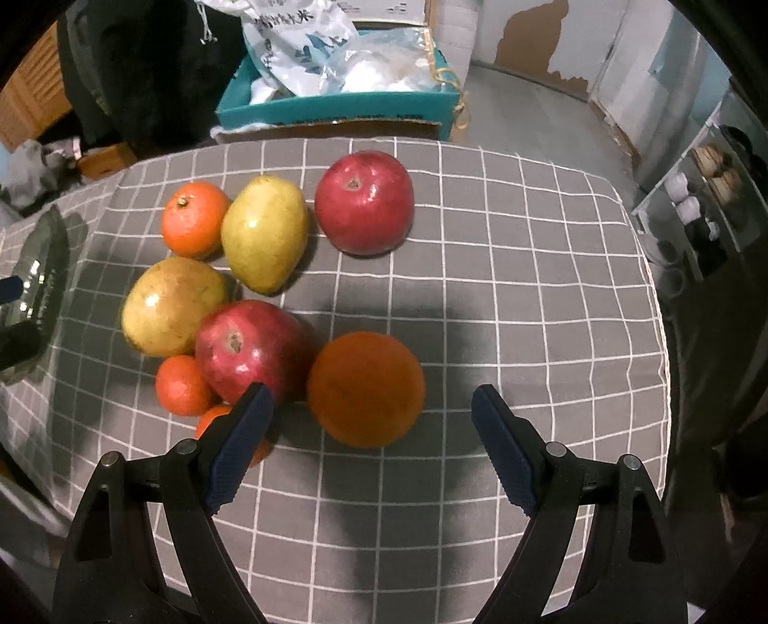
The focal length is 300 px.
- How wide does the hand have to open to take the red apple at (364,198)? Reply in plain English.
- The width of the red apple at (364,198) is 2.6 in.
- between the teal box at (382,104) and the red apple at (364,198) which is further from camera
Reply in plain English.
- Ranking the teal box at (382,104) and the red apple at (364,198) by depth, the farther comes out as the teal box.
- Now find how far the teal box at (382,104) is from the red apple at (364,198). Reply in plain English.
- The teal box at (382,104) lies at a distance from the red apple at (364,198) of about 10.3 in.
